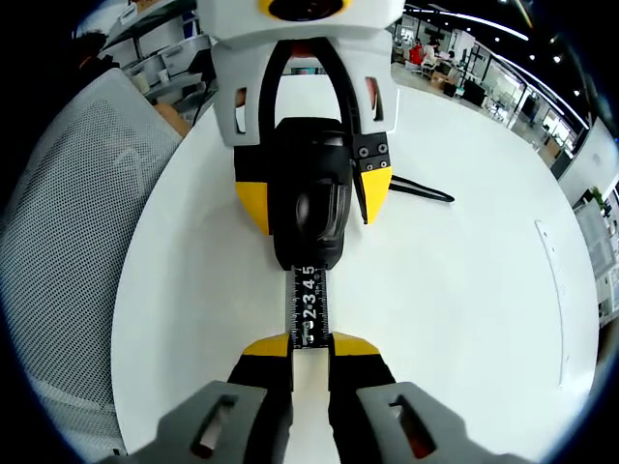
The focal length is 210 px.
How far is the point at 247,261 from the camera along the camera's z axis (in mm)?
149

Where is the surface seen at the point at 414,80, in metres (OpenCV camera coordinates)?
(1.866, -2.909, 2.571)

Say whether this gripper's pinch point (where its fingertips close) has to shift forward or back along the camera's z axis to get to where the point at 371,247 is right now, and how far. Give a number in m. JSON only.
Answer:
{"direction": "forward", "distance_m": 0.031}

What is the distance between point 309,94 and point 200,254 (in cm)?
33.2

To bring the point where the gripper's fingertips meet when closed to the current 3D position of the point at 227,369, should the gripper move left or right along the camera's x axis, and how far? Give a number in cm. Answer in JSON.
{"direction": "left", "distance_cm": 6.1}

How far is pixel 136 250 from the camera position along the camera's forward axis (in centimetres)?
15.0

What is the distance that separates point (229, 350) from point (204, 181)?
6.63 inches

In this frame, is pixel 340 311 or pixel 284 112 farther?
pixel 284 112

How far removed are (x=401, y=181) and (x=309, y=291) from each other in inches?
5.75

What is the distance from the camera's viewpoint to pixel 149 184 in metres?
0.204

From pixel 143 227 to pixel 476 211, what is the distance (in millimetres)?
371

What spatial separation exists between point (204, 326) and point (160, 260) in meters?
0.077

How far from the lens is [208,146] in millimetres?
226

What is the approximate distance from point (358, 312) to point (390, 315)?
0.024 m

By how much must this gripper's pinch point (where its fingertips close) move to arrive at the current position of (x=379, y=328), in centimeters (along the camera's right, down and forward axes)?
(4.2, 0.0, 0.1)

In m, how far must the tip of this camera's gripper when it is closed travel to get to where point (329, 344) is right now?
0.023

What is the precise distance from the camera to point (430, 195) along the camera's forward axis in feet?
0.597

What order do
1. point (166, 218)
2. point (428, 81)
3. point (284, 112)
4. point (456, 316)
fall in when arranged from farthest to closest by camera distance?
1. point (428, 81)
2. point (284, 112)
3. point (166, 218)
4. point (456, 316)

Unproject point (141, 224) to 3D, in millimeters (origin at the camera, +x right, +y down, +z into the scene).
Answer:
(-185, -15, 164)

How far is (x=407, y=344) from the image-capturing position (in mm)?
119

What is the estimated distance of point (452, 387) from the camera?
0.098 m

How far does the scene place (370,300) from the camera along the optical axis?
136 mm

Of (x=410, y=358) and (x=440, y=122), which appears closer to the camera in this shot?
(x=410, y=358)

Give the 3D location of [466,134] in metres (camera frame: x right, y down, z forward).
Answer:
(0.307, -0.208, 0.283)

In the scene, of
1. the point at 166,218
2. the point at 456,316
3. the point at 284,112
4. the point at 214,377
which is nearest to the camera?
the point at 214,377

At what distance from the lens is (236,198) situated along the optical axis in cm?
18.0

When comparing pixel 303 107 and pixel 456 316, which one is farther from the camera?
pixel 303 107
